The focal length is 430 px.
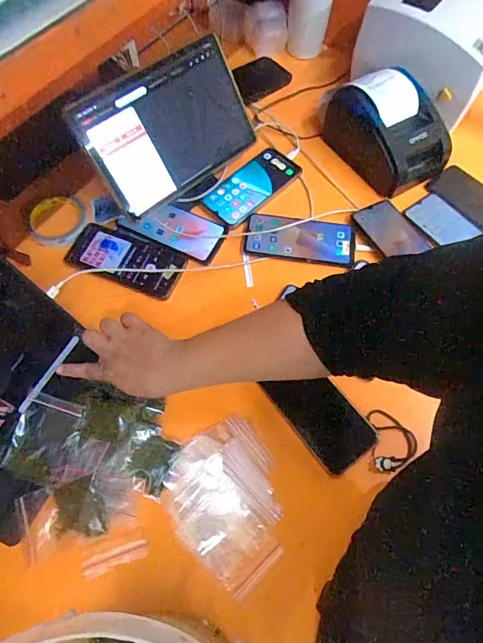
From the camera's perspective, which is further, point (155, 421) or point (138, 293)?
point (138, 293)

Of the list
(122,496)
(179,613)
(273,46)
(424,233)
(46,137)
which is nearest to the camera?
(179,613)

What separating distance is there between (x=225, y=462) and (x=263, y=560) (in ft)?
0.363

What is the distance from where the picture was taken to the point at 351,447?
1.687ft

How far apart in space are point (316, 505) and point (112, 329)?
316 millimetres

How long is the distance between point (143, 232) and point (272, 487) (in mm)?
406

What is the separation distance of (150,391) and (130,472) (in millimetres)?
100

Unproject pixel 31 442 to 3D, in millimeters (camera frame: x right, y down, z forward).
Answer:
(-247, 143, 503)

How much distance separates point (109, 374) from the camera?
498 millimetres

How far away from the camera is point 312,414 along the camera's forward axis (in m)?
0.528

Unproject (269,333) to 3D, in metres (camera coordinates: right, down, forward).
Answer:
(0.029, 0.013, 0.444)

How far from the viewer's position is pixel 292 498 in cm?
49.6

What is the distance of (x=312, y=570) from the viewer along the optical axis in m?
0.458

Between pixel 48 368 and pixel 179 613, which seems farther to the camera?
pixel 48 368

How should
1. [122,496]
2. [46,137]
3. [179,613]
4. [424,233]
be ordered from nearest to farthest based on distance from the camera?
[179,613], [122,496], [46,137], [424,233]

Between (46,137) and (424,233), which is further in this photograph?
(424,233)

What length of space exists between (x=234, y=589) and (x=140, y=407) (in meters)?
0.226

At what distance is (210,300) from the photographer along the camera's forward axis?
607mm

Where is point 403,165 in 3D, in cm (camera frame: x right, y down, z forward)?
(29.0, -27.9, 75.7)

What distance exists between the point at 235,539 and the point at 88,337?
292 millimetres

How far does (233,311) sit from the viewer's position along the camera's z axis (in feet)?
2.003

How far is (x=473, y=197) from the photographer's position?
747 millimetres

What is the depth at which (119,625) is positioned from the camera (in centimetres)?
25.7
